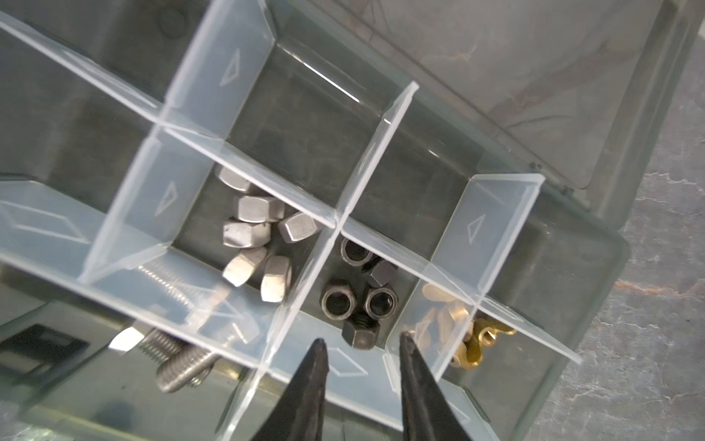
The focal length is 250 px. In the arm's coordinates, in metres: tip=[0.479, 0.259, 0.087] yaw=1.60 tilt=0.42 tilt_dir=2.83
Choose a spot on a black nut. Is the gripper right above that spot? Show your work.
Black nut: pixel (361, 328)
Spot straight below the gripper: (351, 295)
Offset right in the picture ≈ 0.006 m
Offset up in the picture ≈ -0.016 m
Picture right, in the arm's axes = (cos(yaw), sin(yaw)) = (cos(1.60), sin(1.60)) = (-0.029, 1.000)
Picture up, in the arm's axes = (-sin(yaw), cos(yaw)) = (-1.000, -0.029)
Move = offset right * picture right + offset up * picture up = 0.006 * (-0.029, 1.000) + (-0.016) * (-1.000, -0.029) = (0.016, 0.006) m
Goal = tip + move = (0.479, 0.259) + (0.016, 0.006) = (0.495, 0.265) m
Length of the move = sqrt(0.016^2 + 0.006^2) = 0.017 m
Lined up (within 0.02 m)? 0.017 < 0.02, so yes
